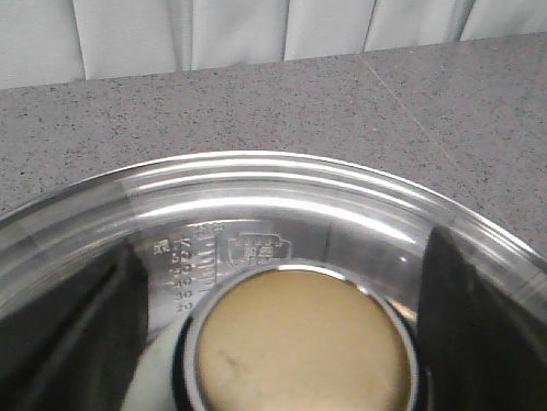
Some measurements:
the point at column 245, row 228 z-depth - 8.5 in
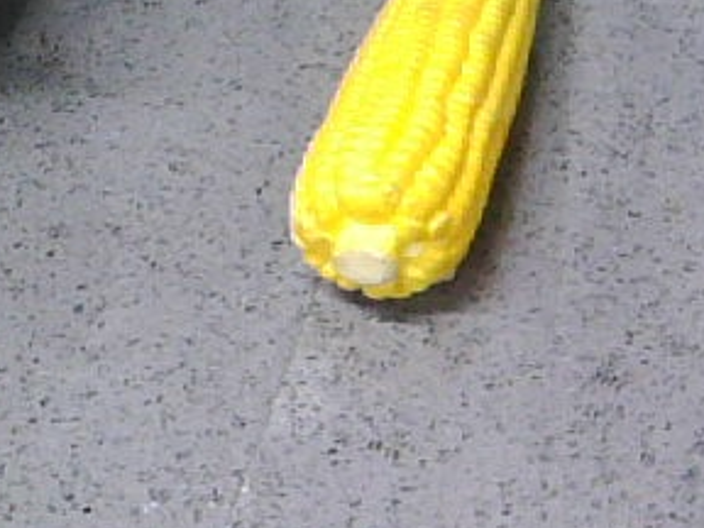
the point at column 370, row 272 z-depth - 12.4 in
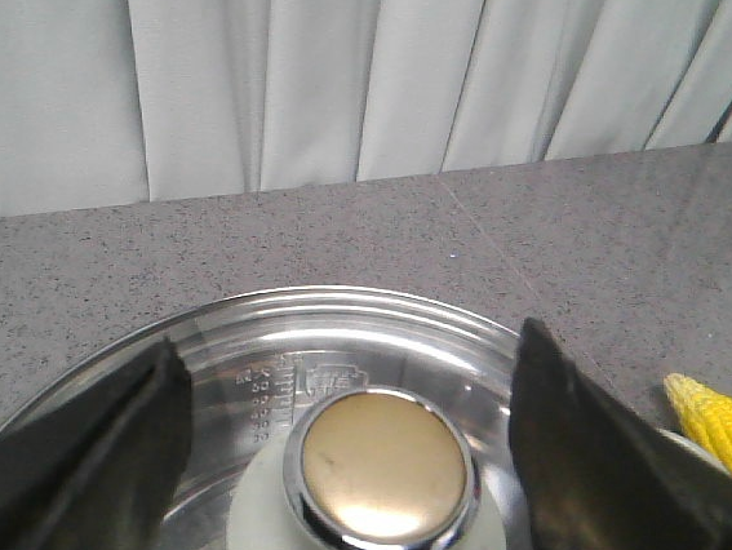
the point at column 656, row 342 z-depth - 18.9 in
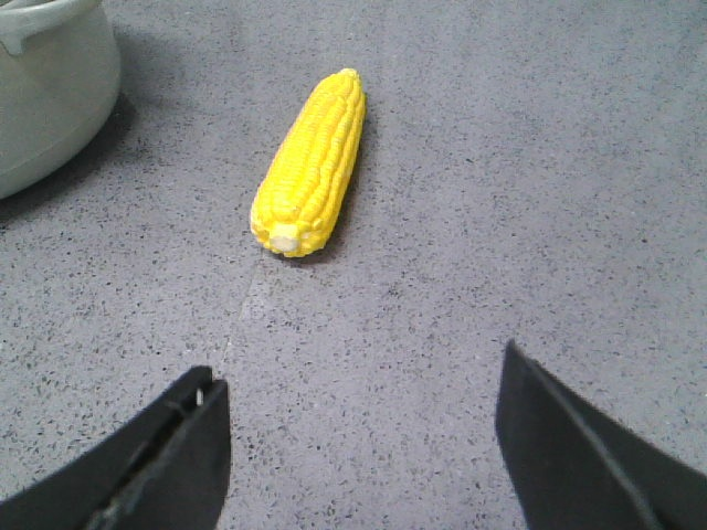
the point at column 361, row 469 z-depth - 10.1 in
